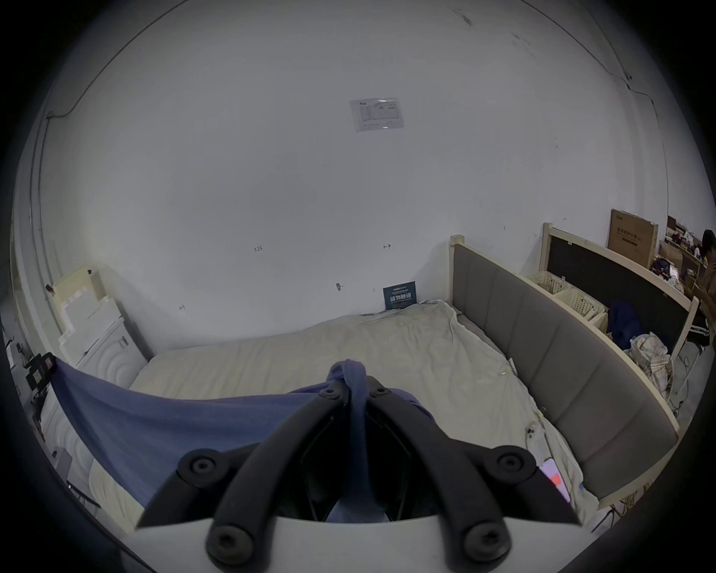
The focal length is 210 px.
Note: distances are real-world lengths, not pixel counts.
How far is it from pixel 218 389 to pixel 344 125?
4.232ft

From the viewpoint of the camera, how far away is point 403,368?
2.371ft

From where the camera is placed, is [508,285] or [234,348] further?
[234,348]

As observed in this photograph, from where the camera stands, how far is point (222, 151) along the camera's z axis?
0.721 metres

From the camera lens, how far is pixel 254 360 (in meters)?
0.903

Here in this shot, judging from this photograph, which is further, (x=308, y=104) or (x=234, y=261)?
(x=234, y=261)

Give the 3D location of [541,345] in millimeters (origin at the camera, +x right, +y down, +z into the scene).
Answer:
(515, 164, 434)

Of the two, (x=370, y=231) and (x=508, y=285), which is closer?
(x=508, y=285)

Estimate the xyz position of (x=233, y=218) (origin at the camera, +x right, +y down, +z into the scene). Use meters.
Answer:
(-0.593, -0.323, 0.862)

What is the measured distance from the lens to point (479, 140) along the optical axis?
2.683 feet

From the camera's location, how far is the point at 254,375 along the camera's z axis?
2.653 feet

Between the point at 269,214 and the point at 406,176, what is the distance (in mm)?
652

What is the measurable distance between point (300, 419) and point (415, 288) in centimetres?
110.7

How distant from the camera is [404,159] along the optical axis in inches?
33.37

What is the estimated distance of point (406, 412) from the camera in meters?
0.072

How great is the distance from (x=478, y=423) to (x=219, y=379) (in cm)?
104.2

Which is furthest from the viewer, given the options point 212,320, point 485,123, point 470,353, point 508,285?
point 212,320

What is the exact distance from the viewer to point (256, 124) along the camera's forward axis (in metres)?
0.696

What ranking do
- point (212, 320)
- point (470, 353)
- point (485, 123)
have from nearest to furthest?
1. point (470, 353)
2. point (485, 123)
3. point (212, 320)

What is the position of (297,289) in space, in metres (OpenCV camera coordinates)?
(-0.307, 0.013, 1.049)

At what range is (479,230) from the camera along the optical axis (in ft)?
3.367

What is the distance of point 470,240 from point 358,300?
0.698 m

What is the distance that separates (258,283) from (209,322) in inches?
17.76
